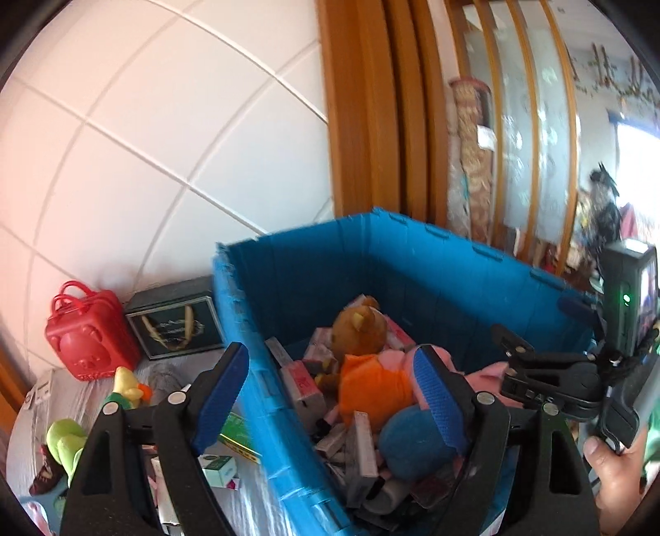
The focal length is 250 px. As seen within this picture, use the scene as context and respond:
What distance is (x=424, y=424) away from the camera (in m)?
0.240

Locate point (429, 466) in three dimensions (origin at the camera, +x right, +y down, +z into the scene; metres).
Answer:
(0.111, 0.207, 0.207)

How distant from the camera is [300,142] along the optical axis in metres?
0.712

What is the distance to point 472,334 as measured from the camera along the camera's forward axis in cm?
41.6

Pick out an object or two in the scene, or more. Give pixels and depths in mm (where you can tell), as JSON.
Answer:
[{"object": "green plush", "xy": [62, 441]}, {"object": "brown teddy bear", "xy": [359, 326], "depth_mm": 385}, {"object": "yellow-green duck toy", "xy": [126, 388], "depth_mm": 388}, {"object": "dark gift box", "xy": [173, 322], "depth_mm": 560}, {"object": "blue plastic crate", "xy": [413, 260], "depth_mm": 531}, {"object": "red toy suitcase", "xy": [91, 330]}]

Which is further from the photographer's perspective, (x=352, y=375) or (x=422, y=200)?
(x=422, y=200)

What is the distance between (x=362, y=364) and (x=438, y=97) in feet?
3.109

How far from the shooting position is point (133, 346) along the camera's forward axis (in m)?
0.537

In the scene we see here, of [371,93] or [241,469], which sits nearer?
[241,469]

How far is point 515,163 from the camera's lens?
951 millimetres

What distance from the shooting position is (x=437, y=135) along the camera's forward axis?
0.771 metres

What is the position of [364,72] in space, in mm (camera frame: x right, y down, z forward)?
(110, -641, 590)

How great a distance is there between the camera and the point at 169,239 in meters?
0.627

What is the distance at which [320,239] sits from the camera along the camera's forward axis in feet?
1.934

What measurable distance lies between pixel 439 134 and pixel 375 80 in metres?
0.333

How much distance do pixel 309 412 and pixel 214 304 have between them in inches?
14.25

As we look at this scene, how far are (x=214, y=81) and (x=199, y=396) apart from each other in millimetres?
793

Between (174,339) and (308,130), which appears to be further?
(308,130)
